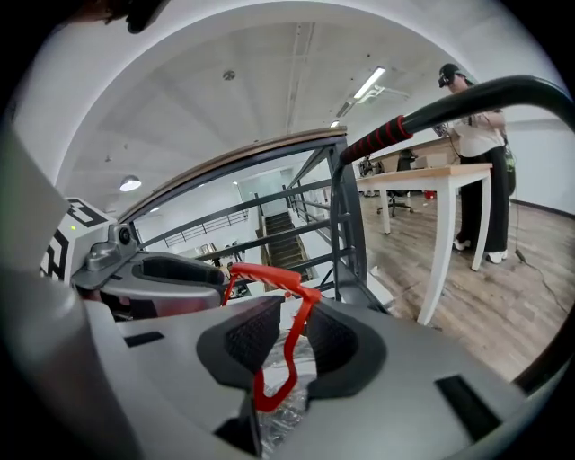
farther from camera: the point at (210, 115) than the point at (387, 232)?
Yes.

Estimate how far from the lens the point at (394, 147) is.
~3.40 m.

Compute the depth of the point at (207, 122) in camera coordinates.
~3.13 m.

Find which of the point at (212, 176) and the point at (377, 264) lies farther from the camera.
The point at (377, 264).

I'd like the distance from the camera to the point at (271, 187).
~7.20 m.

